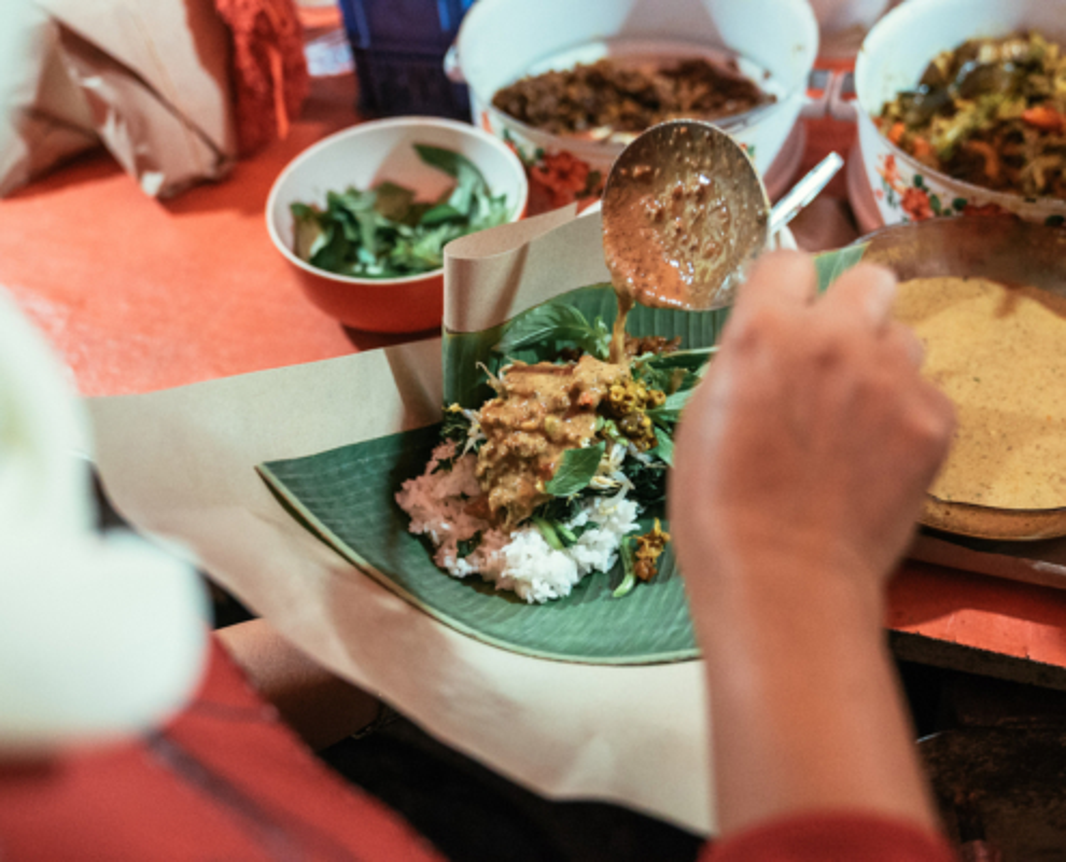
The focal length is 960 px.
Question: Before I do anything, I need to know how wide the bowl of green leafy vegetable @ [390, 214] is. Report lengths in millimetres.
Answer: Around 138 millimetres across.

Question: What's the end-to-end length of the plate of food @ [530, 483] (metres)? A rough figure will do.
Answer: I'd say 0.26 metres.

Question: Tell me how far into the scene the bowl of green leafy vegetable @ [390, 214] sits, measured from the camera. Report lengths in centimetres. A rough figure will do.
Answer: That's 56 centimetres.

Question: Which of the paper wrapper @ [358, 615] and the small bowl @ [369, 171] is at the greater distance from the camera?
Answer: The small bowl is more distant.

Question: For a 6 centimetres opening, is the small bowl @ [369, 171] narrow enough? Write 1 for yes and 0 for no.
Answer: 0

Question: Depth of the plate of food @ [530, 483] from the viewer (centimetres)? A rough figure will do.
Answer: The depth is 41 centimetres.

